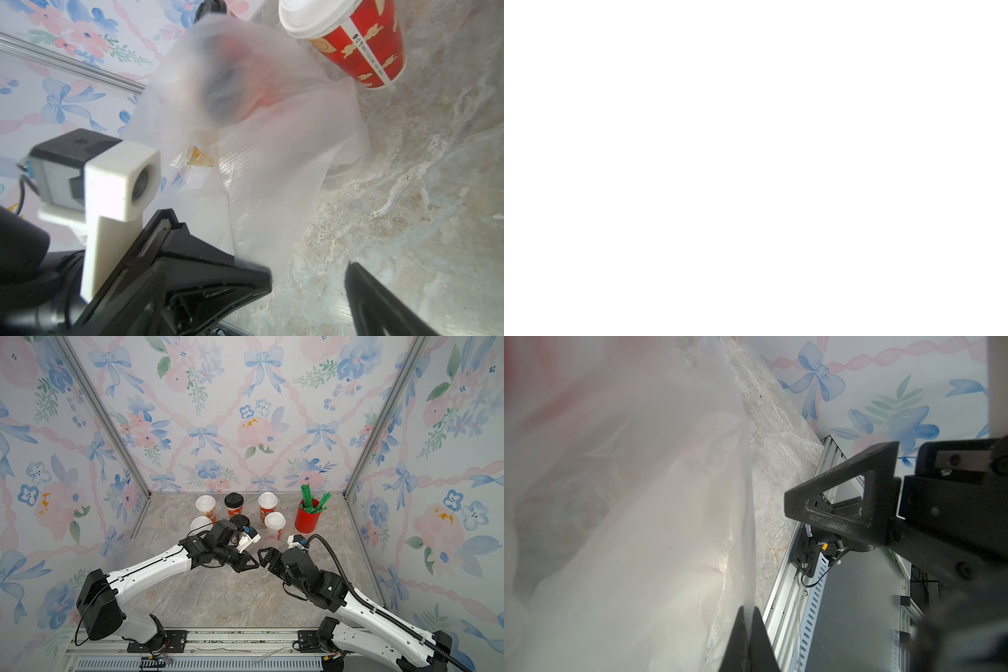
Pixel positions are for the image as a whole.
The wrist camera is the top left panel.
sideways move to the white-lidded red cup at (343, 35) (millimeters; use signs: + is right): 73
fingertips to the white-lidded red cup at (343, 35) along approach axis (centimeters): 14
